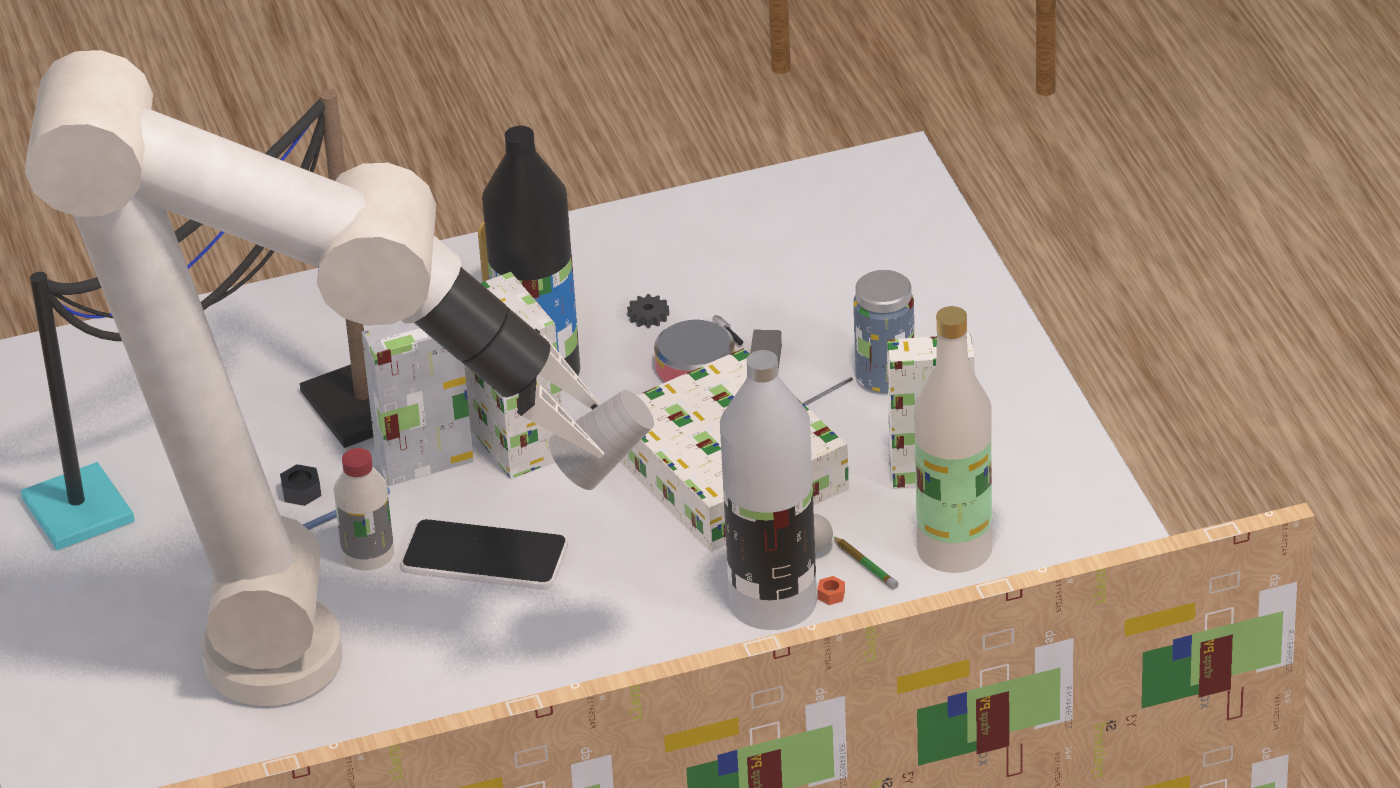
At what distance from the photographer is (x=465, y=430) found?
15.900 feet

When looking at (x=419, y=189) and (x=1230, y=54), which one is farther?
(x=1230, y=54)

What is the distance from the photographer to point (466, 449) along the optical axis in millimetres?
4862

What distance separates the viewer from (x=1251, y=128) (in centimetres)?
651.0

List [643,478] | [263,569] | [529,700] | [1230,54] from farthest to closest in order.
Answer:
[1230,54], [643,478], [263,569], [529,700]

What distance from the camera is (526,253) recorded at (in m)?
4.83

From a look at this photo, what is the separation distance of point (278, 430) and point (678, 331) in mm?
436

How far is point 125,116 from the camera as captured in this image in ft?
13.78

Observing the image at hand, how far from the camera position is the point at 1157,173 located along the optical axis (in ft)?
21.13

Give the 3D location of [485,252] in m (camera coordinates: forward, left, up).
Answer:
(4.979, 0.228, 0.151)

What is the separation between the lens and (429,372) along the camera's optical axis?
15.689 feet

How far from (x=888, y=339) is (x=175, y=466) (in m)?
0.82

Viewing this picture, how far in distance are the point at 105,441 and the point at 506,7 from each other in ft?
6.61

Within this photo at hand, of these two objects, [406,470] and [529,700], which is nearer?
[529,700]

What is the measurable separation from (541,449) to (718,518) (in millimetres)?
229

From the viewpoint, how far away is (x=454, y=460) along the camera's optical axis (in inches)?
191.54

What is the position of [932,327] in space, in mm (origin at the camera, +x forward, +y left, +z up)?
(5015, -249, 71)

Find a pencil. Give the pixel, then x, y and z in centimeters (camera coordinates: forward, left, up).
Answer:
(867, 563), at (471.4, -16.9, -17.1)
